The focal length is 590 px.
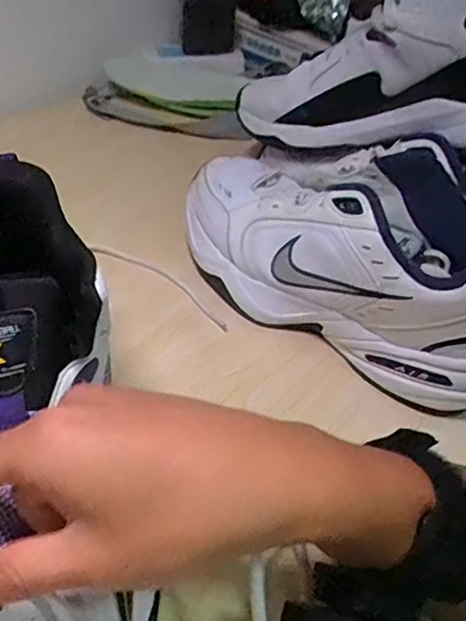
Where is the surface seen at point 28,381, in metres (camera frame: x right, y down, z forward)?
(-0.095, 0.033, 0.270)

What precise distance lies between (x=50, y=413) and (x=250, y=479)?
74 mm

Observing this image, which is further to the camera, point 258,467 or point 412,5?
point 412,5

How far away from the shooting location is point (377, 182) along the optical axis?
41.7 centimetres

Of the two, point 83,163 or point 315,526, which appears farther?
point 83,163

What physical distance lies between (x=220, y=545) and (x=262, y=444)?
0.038 meters

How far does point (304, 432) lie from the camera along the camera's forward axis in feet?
0.773

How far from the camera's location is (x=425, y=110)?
409 millimetres

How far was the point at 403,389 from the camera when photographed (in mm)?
392

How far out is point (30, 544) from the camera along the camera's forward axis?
0.660 feet

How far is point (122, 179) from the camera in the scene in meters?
0.563

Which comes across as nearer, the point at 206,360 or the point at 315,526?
the point at 315,526

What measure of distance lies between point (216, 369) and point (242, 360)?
0.020m

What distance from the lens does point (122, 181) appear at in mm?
560

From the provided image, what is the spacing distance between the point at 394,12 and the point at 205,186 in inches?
6.96

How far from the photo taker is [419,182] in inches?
16.24

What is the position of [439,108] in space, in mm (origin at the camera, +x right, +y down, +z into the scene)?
(136, -134, 403)

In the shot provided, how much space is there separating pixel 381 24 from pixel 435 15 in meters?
0.042

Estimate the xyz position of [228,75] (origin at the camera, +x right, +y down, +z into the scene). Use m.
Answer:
(-0.007, -0.291, 0.742)

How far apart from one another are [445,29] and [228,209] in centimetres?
18.0

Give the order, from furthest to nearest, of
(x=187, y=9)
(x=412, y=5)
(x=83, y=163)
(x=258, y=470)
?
(x=187, y=9) > (x=83, y=163) > (x=412, y=5) > (x=258, y=470)

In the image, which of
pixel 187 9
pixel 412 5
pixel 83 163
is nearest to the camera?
pixel 412 5

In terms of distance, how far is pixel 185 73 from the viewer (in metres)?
0.744
